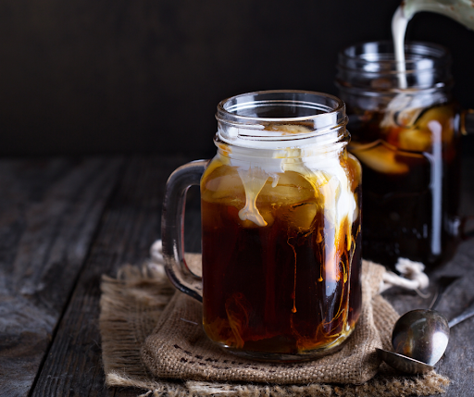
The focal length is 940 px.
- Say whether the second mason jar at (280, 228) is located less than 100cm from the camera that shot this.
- yes
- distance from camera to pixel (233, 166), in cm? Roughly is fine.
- approx. 46cm
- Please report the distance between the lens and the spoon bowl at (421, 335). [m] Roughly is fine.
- approx. 0.47m
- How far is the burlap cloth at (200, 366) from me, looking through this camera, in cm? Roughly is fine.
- approx. 46cm
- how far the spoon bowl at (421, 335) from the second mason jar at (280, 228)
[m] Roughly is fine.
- approx. 0.09m
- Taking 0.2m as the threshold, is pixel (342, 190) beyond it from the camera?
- yes
